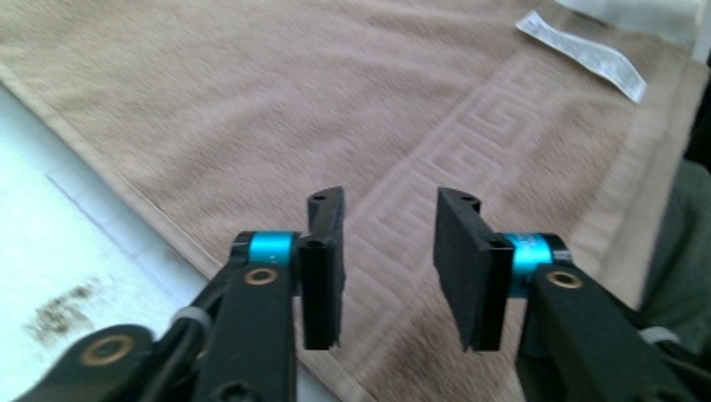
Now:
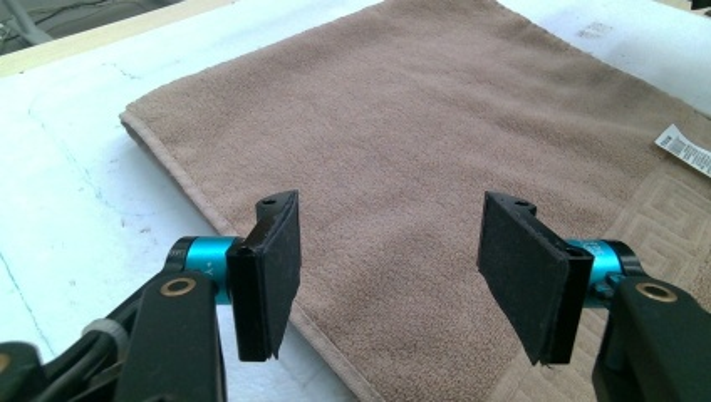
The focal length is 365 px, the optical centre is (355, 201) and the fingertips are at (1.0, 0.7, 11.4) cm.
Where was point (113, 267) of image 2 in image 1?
out of view
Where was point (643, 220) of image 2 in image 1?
[499, 92]
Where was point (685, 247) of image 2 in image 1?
[534, 110]
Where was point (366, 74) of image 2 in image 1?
out of view
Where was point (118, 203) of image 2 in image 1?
out of view
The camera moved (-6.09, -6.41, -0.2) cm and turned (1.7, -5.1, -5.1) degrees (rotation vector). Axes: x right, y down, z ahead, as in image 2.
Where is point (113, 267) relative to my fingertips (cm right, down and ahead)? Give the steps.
In image 1: out of view, so can't triangulate
Estimated depth ≈ 18.9 cm
Right of the camera ≈ -12.7 cm
Down from the camera ≈ 3.5 cm
From the fingertips = (right, down, depth) - fingertips = (-12.7, 3.5, 18.9) - (1.0, 0.7, 11.4) = (-13.7, 2.8, 7.5) cm
Would the fingertips close on that exact spot? no
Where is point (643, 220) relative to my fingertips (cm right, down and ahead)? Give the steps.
In image 1: (499, 92)
Lens distortion: small
With the camera's turn undone = (499, 92) rotated by (-1.7, 5.1, 5.1) degrees = (546, 115)
Parallax in y = 115 - 220 = -105 px
Pixels from centre = 115 - 201 = -86 px
Depth = (focal length × move down - pixels from centre × move ahead) / parallax = (365 × (-6.41) - (-86) × (-0.2)) / (-105) = (-2339.65 - 17.2) / (-105) = -2356.85 / (-105) = 22.4 cm
Right of the camera = (x - centre x) × depth / focal length = (643 - 355) × 22.4 / 365 = 17.7 cm
Down from the camera = (y - centre y) × depth / focal length = (220 - 201) × 22.4 / 365 = 1.2 cm
From the fingertips = (right, down, depth) - fingertips = (17.7, 1.2, 22.4) - (1.0, 0.7, 11.4) = (16.7, 0.5, 11.0) cm
Would the fingertips close on that exact spot? no
